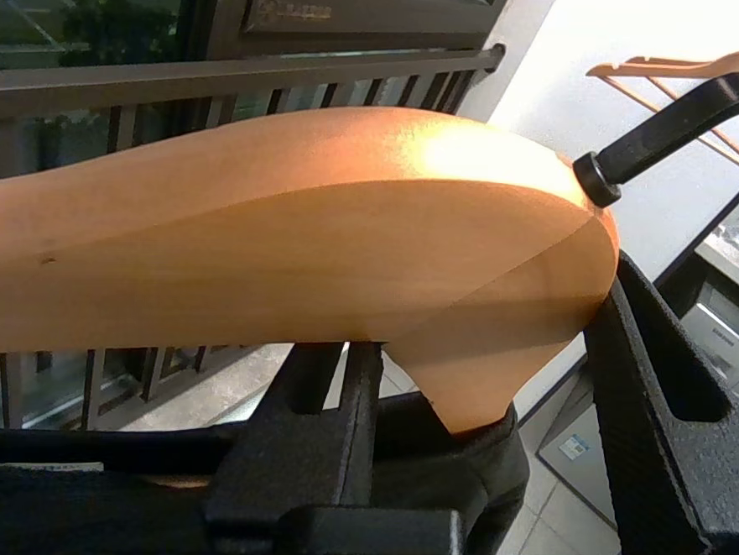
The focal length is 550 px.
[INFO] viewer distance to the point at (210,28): 28.4in.
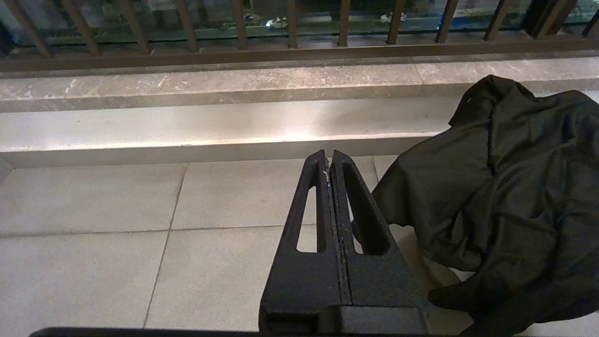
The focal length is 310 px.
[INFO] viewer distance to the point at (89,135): 35.8in.
